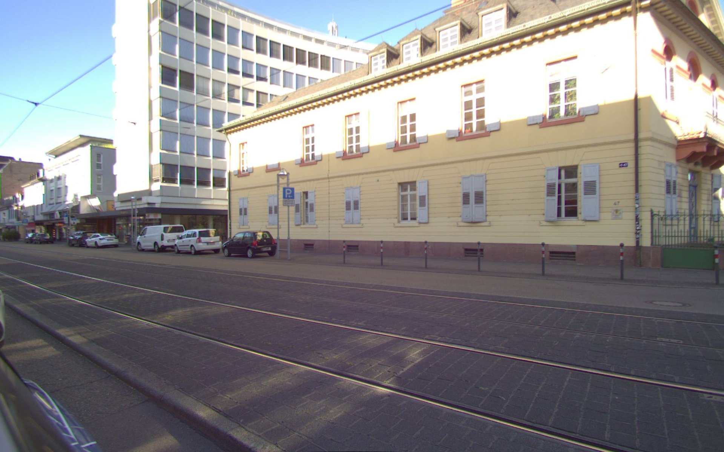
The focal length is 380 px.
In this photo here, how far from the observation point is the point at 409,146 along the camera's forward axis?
18.6 metres

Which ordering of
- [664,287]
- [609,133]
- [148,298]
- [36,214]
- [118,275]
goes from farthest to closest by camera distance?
[36,214]
[609,133]
[118,275]
[664,287]
[148,298]

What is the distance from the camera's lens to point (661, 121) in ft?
43.4

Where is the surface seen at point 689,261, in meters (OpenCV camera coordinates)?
(10.73, 1.16, 12.13)

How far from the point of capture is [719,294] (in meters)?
8.09

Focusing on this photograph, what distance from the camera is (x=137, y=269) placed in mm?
14376

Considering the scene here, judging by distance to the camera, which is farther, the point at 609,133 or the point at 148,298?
the point at 609,133

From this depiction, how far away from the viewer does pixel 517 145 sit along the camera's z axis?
50.4ft

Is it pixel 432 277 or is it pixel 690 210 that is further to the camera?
pixel 690 210

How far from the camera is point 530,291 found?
344 inches

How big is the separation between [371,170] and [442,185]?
4.25 metres

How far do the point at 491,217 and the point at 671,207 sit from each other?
240 inches

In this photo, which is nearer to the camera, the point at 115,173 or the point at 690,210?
the point at 690,210

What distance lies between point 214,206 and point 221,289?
3488 cm

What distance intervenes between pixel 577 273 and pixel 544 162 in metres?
4.83

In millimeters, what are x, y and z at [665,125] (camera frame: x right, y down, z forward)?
(11035, -3436, 13414)

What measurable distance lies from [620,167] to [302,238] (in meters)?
16.6

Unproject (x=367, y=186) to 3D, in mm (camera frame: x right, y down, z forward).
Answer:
(580, -2012, 20290)

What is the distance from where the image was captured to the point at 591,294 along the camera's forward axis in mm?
8212

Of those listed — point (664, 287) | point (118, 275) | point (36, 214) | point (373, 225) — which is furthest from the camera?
point (36, 214)

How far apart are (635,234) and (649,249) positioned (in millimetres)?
627

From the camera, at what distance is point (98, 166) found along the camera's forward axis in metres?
51.1

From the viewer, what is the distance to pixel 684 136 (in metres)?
14.5
